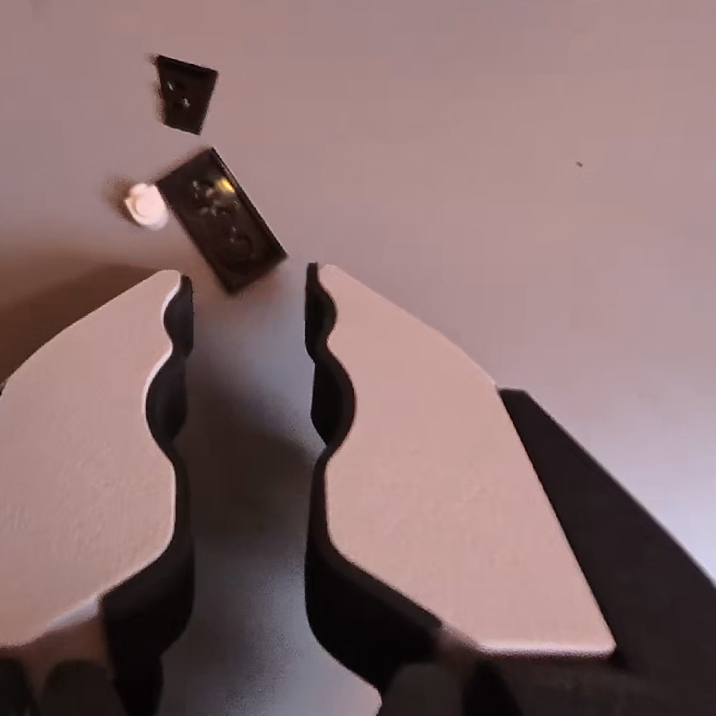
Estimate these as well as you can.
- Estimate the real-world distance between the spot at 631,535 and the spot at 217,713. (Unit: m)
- 0.109 meters
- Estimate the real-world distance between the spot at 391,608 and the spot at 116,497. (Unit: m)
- 0.033 meters
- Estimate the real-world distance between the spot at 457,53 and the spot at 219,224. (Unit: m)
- 0.072 meters
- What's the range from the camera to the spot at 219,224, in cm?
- 15.3 centimeters
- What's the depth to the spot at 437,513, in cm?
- 8.0 centimeters
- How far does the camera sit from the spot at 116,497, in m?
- 0.076 meters
